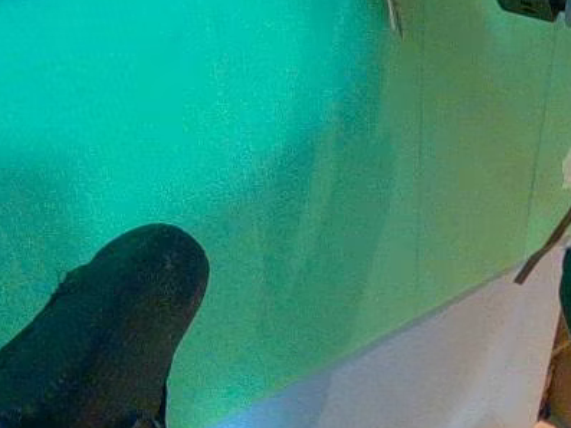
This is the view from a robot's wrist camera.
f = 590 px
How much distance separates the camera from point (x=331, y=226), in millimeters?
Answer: 353
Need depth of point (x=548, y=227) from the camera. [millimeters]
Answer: 496
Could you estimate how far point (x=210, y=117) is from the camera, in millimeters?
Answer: 280
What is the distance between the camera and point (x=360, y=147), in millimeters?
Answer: 338
